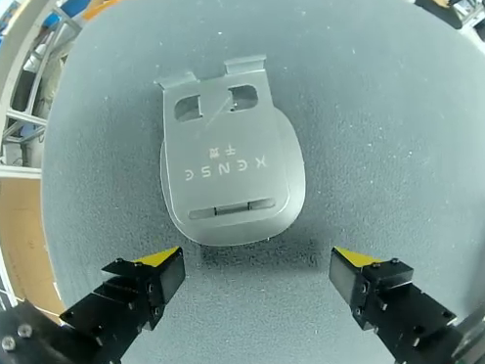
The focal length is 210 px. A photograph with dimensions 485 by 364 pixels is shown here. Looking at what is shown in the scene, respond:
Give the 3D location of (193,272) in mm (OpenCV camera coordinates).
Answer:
(-31, 57, 120)

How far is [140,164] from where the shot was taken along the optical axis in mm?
124

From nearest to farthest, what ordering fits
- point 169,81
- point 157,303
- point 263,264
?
point 157,303 → point 169,81 → point 263,264

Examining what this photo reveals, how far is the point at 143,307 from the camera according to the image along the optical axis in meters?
0.062

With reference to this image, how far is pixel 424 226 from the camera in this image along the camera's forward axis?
0.109 m

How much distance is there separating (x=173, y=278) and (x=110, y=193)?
0.257ft

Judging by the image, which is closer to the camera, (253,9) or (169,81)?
(169,81)

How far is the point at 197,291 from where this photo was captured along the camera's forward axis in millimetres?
120

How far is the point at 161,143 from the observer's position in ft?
0.406

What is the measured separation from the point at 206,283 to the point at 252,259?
3.5 cm

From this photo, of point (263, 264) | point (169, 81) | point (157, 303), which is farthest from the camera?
point (263, 264)

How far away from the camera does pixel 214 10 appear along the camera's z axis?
0.126 metres

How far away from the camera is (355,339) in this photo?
11.0 centimetres

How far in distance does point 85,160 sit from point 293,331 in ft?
0.664

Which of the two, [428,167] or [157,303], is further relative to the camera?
[428,167]

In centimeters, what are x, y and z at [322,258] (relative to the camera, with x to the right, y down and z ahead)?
(4.9, 4.7, 11.5)

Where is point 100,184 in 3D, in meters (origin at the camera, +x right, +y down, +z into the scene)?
(-0.106, 0.002, 0.127)

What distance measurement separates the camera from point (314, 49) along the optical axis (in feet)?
0.390

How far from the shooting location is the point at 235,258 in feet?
0.389

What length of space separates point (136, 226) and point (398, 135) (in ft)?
0.633

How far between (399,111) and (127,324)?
195 mm

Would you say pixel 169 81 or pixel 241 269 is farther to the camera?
pixel 241 269

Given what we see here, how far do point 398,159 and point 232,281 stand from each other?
139 mm
